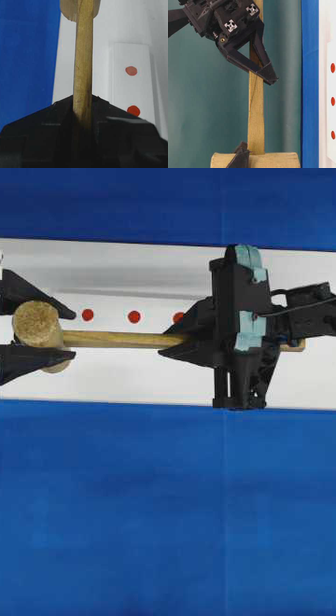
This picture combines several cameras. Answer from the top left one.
the narrower white strip at [141, 55] camera range (centimetres): 35
sensor-to-spot at pixel [68, 93] distance (centimetres): 33
nearest pick (the spot at pixel [60, 48], the flat wooden handle at [83, 69]): flat wooden handle at [83, 69]
the flat wooden handle at [83, 69]–the narrower white strip at [141, 55] distance (centimetres): 24
extra camera distance the spot at pixel [112, 31] compared to the spot at pixel [88, 89] (centimetres): 25
closer to viewer the spot at pixel [10, 15] vs the spot at pixel [13, 162]: spot at pixel [13, 162]
